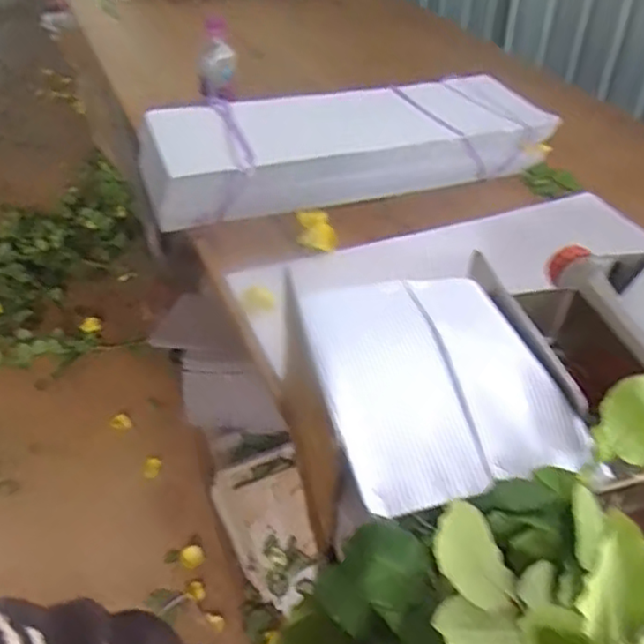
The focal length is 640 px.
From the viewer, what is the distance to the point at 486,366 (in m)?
0.47

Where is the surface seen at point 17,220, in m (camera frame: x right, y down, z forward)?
(-1.097, -0.364, 2.301)

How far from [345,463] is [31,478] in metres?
1.57

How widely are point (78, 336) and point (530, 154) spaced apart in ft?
4.92

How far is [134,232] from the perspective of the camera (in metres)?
2.23

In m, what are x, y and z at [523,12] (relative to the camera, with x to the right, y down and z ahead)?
(0.500, -0.767, 1.585)

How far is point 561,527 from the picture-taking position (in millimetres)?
372

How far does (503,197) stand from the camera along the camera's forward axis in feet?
3.20

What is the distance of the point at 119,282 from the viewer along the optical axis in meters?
2.21

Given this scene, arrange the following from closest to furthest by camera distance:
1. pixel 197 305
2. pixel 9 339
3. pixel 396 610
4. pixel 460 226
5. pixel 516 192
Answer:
pixel 396 610 → pixel 460 226 → pixel 516 192 → pixel 197 305 → pixel 9 339

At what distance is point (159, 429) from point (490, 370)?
1.47 meters

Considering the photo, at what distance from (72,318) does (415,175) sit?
5.306ft

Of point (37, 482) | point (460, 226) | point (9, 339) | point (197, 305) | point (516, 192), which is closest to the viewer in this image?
point (460, 226)

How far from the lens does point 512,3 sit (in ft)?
5.26

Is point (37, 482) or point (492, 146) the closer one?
point (492, 146)

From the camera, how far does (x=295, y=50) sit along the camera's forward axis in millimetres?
1338

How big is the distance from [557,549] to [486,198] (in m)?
0.69

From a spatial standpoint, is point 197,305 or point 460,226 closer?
point 460,226

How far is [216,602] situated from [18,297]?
4.403 ft

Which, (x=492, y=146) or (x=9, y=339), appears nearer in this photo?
(x=492, y=146)

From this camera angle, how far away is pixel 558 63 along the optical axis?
5.095ft

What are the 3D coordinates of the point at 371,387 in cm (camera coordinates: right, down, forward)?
(3.4, 4.5, 43.8)

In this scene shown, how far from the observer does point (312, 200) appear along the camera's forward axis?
0.92 metres
